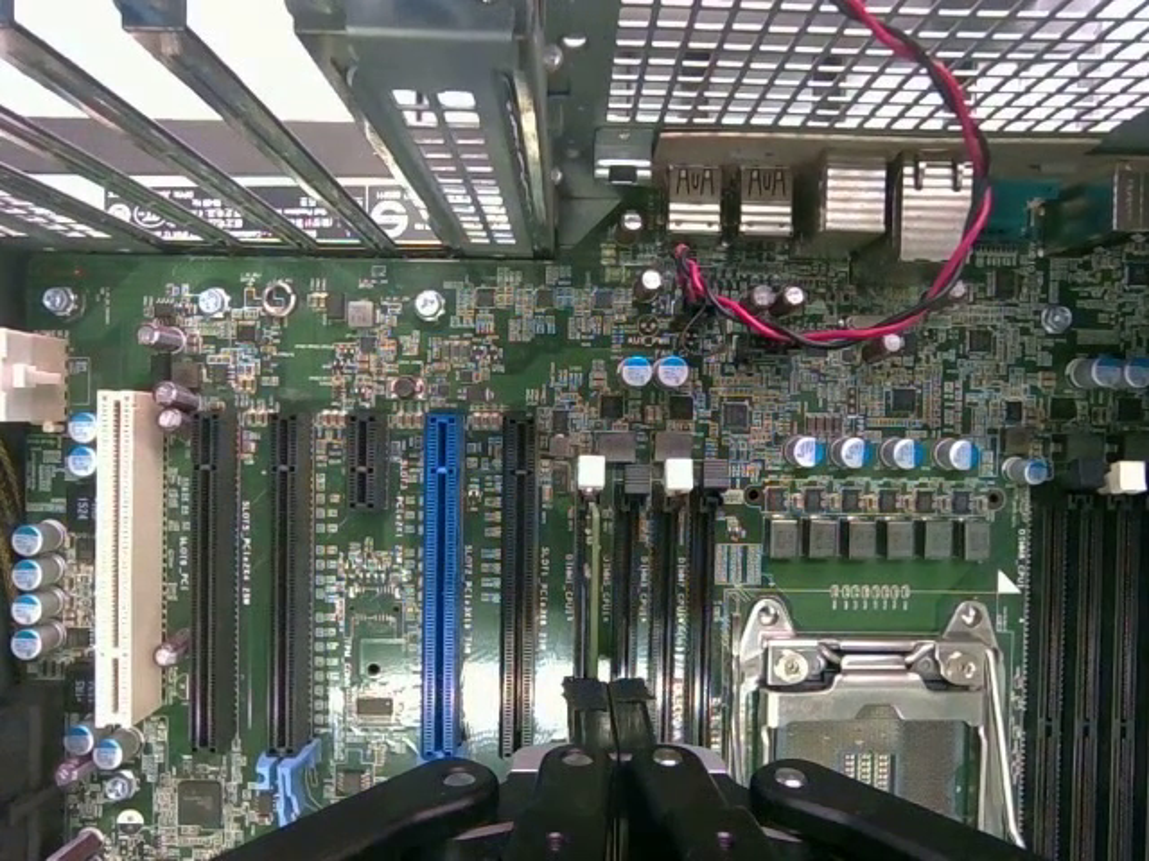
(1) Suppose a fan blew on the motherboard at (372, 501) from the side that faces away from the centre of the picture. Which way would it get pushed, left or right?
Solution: right
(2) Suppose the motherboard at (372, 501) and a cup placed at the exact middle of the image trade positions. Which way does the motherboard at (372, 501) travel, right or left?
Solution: right
